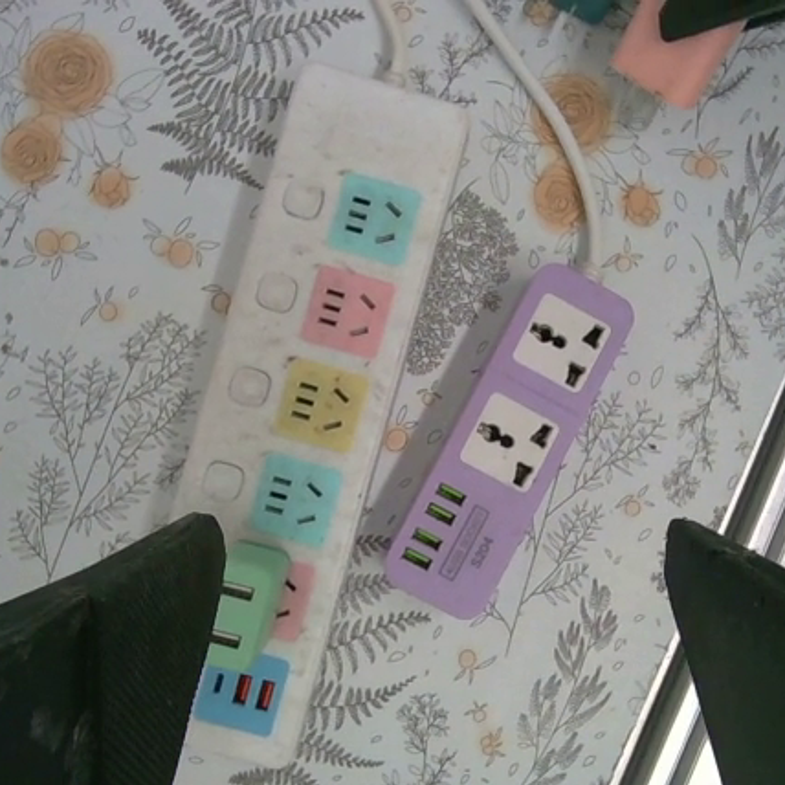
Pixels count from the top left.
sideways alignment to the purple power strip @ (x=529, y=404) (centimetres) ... right: 3.8
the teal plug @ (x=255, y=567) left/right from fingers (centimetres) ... left: 6.7
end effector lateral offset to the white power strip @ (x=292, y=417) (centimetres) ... left: 6.4
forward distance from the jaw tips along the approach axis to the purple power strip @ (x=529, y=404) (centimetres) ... 13.4
